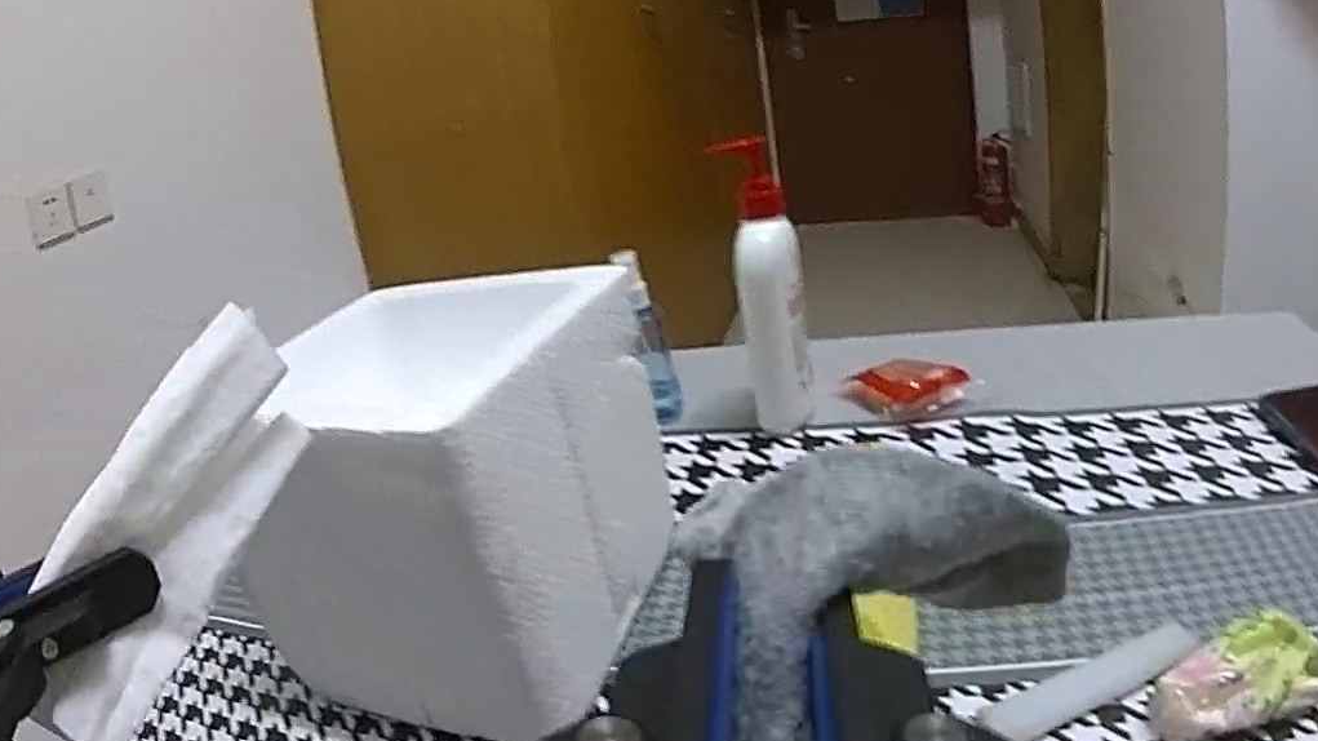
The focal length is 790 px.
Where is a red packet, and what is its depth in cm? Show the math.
Position in the image: (909, 386)
Edge pixels: (843, 389), (967, 389)
Size in pixels = 967 − 843 = 124 px
Real size ≈ 9.3 cm
Distance from the camera = focal length × real size / size in pixels = 790 × 9.3 / 124 = 59.3 cm
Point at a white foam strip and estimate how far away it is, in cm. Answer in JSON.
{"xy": [1090, 677], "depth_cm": 30.0}
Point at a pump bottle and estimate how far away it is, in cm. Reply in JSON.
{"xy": [773, 302], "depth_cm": 51.3}
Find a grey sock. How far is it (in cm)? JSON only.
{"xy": [870, 535], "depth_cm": 11.2}
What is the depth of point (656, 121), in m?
2.105
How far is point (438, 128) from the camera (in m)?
1.537
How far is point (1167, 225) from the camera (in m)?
1.627
